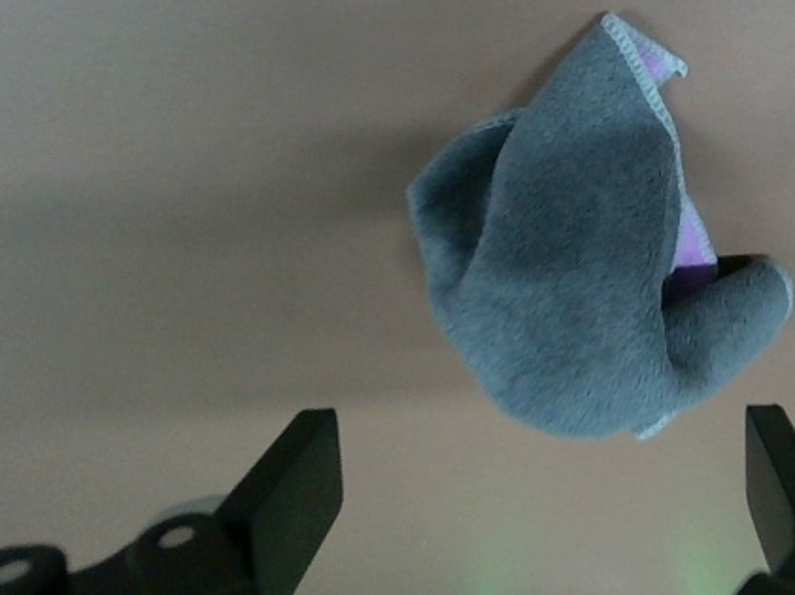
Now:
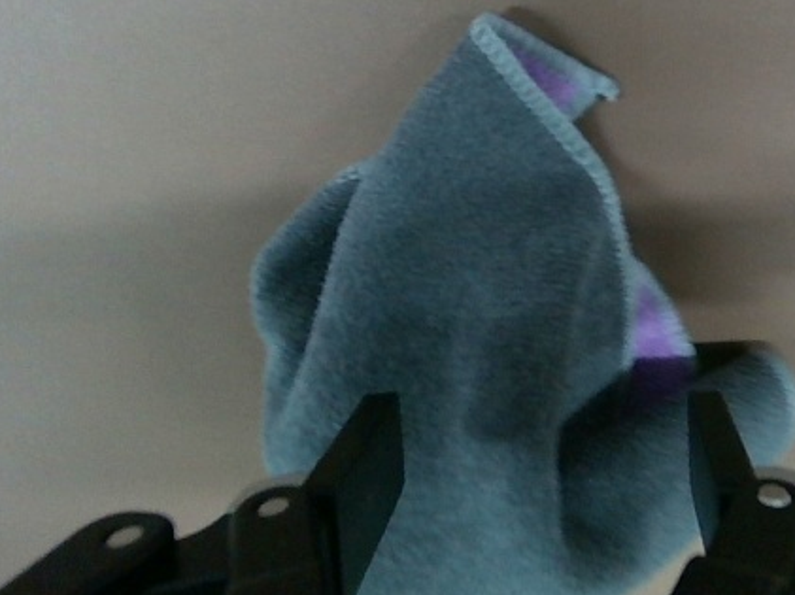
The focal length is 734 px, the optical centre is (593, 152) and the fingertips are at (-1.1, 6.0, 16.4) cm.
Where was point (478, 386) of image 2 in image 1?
[607, 261]
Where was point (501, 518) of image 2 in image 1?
[630, 341]
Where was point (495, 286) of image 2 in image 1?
[615, 196]
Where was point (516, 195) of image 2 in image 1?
[621, 138]
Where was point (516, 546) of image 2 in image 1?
[641, 359]
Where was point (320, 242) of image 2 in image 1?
[466, 172]
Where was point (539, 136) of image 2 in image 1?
[637, 98]
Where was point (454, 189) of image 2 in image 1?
[583, 132]
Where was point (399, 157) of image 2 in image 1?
[553, 107]
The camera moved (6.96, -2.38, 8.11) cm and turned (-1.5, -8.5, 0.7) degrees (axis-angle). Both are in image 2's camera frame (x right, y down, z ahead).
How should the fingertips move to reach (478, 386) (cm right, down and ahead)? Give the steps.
Match in image 1: (607, 261)
Lens distortion: small
With the camera's turn undone = (607, 261) rotated by (1.5, 8.5, -0.7) degrees = (718, 242)
Parallax in x = 718 − 478 = 240 px
Pixels from centre = 718 − 593 = 125 px
Depth = (focal length × move right − pixels from centre × move ahead) / parallax = (734 × 6.96 − 125 × 8.11) / 240 = (5108.64 − 1013.75) / 240 = 4094.89 / 240 = 17.1 cm
Right of the camera = (x − centre x) × depth / focal length = (478 − 593) × 17.1 / 734 = -2.7 cm
Down from the camera = (y − centre y) × depth / focal length = (386 − 152) × 17.1 / 734 = 5.5 cm
From the fingertips = (right, down, depth) − fingertips = (-2.7, 5.5, 17.1) − (-1.1, 6.0, 16.4) = (-1.6, -0.5, 0.7) cm
Between the fingers? maybe
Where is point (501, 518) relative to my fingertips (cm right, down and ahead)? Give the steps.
Match in image 1: (630, 341)
Lens distortion: small
With the camera's turn undone = (630, 341) rotated by (1.5, 8.5, -0.7) degrees = (742, 323)
Parallax in x = 742 − 501 = 241 px
Pixels from centre = 742 − 593 = 149 px
Depth = (focal length × move right − pixels from centre × move ahead) / parallax = (734 × 6.96 − 149 × 8.11) / 241 = (5108.64 − 1208.39) / 241 = 3900.25 / 241 = 16.2 cm
Right of the camera = (x − centre x) × depth / focal length = (501 − 593) × 16.2 / 734 = -2.0 cm
Down from the camera = (y − centre y) × depth / focal length = (518 − 152) × 16.2 / 734 = 8.1 cm
From the fingertips = (right, down, depth) − fingertips = (-2.0, 8.1, 16.2) − (-1.1, 6.0, 16.4) = (-0.9, 2.1, -0.2) cm
Between the fingers? no
